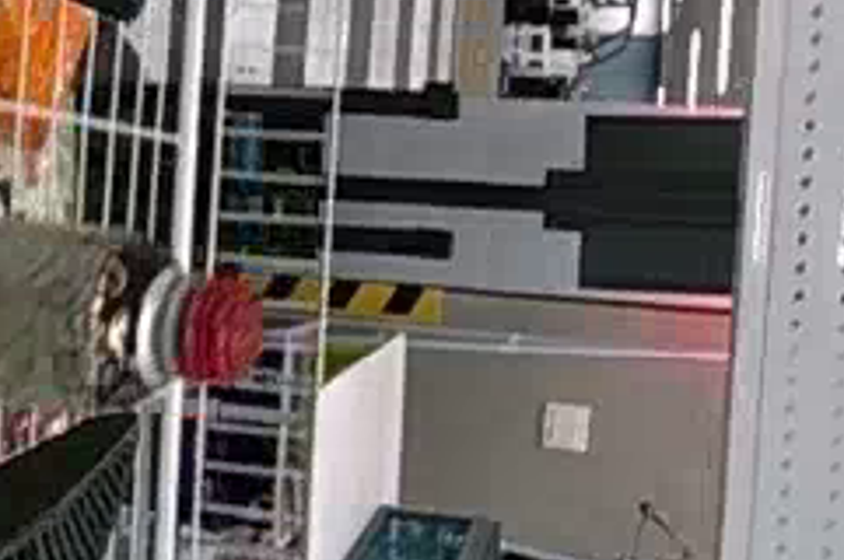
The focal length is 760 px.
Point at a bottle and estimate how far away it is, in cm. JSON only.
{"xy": [26, 313], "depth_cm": 24.5}
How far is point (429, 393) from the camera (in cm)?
216.6
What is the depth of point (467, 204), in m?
1.39
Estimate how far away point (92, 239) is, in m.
0.27
